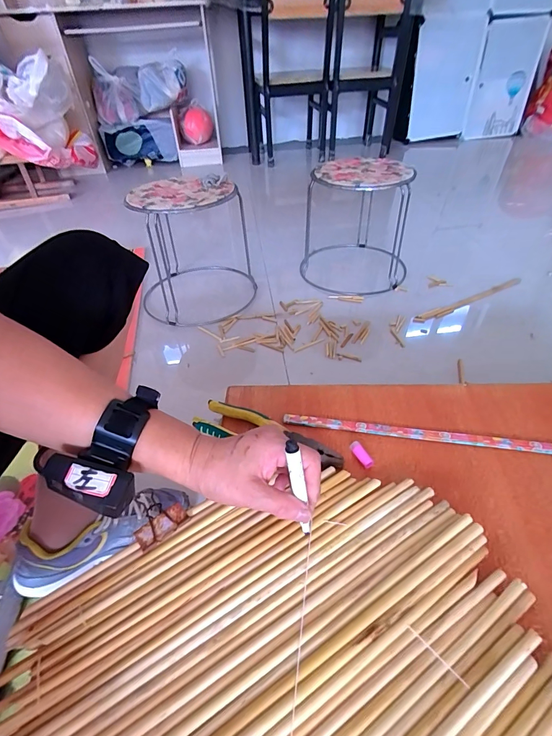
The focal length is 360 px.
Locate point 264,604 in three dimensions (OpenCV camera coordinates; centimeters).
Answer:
(-1.0, 20.0, 30.5)

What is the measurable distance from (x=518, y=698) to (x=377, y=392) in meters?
0.313

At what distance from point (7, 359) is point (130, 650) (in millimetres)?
253

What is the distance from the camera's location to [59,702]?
26.9 cm

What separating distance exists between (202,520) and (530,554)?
31.5cm

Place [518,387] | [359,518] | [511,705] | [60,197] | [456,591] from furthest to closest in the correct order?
1. [60,197]
2. [518,387]
3. [359,518]
4. [456,591]
5. [511,705]

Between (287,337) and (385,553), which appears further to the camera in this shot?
(287,337)

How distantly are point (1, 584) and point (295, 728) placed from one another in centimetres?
49.6

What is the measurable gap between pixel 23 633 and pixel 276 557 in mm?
217

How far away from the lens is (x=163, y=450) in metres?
0.314

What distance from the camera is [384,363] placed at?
89.7 cm

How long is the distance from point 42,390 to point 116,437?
0.232ft

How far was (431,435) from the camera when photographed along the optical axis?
44.1 centimetres

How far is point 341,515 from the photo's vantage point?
354mm

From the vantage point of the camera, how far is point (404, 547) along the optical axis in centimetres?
33.1

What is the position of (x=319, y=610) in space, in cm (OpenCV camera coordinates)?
(3.7, 20.2, 30.0)

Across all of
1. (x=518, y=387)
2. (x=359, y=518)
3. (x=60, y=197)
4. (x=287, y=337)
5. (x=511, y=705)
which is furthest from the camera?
(x=60, y=197)

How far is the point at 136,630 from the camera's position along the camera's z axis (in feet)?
0.978

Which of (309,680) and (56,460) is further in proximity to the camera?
(56,460)

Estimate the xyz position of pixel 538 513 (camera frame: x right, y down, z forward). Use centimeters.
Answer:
(26.8, 14.9, 36.6)

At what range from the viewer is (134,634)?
0.297m

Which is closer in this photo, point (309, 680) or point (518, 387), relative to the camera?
point (309, 680)

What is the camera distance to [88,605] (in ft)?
1.026
